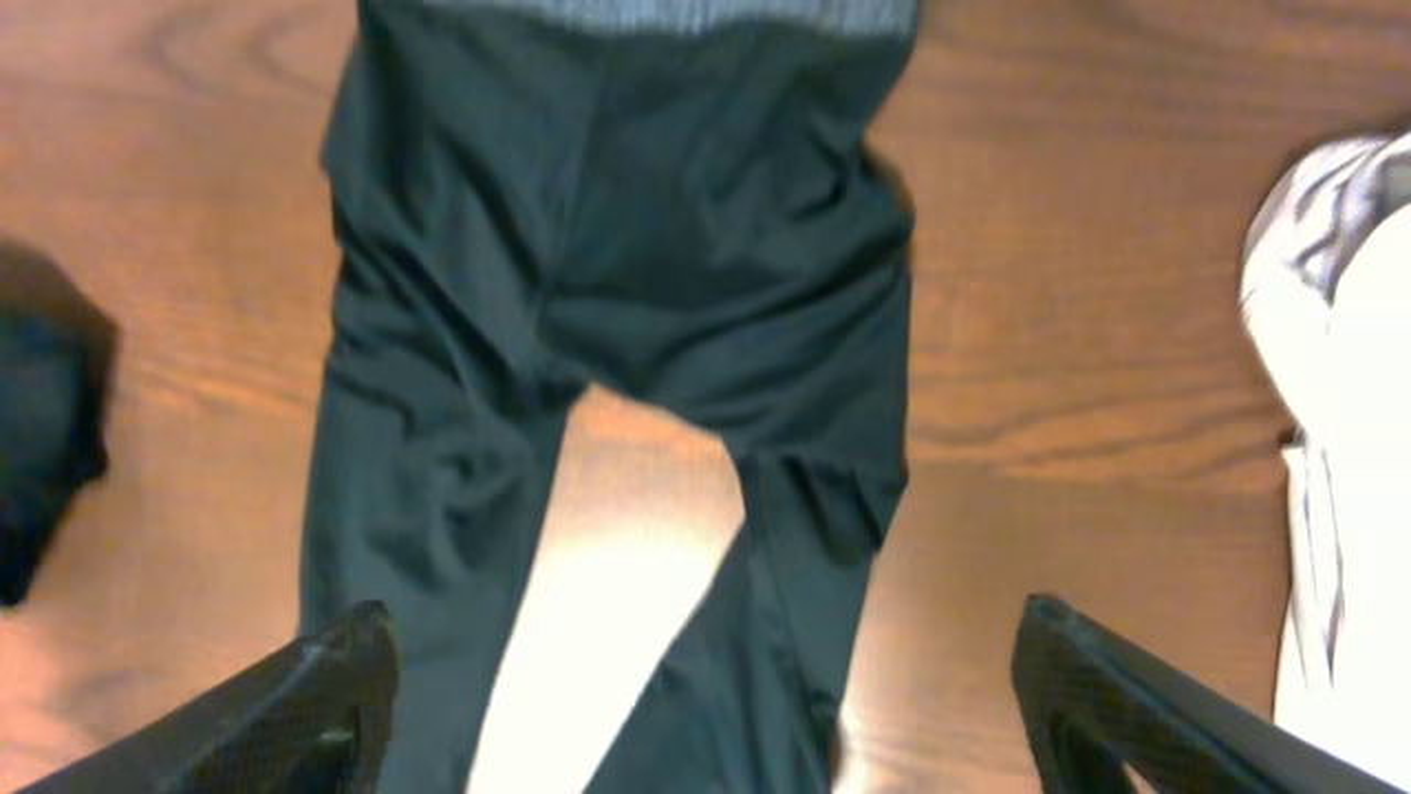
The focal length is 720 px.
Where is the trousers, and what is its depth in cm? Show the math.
Position in the image: (625, 217)
Edge pixels: (323, 389), (905, 404)
Span in pixels = sqrt((905 - 323)^2 + (404 - 389)^2) = 582 px
Real span: about 37.2 cm
Depth = focal length * real span / span in pixels = 720 * 37.2 / 582 = 46.0 cm
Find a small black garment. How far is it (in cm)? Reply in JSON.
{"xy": [51, 440], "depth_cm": 47.3}
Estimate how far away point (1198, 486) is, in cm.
38.2
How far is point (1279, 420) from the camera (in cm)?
37.6
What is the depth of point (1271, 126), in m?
0.38
